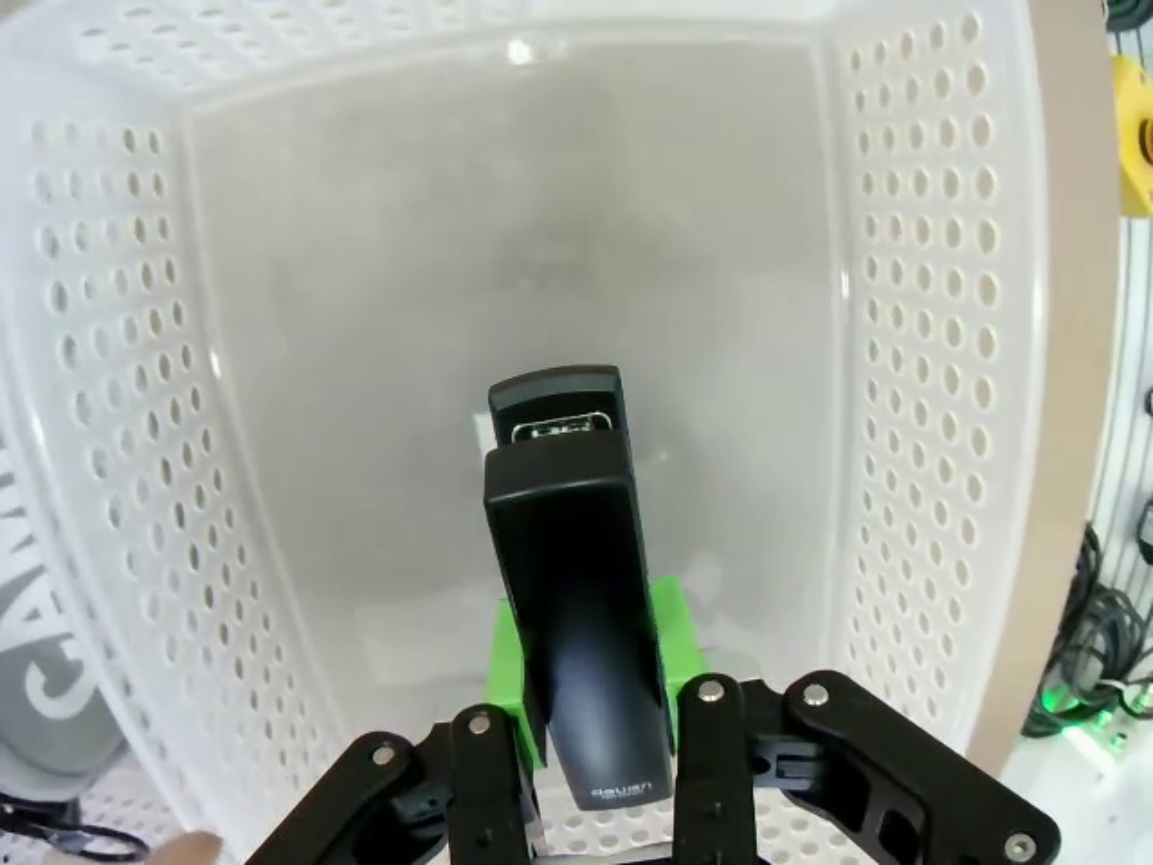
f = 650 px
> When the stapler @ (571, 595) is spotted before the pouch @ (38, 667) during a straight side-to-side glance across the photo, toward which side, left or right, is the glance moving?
left
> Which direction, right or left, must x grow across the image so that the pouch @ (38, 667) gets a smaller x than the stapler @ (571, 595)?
right
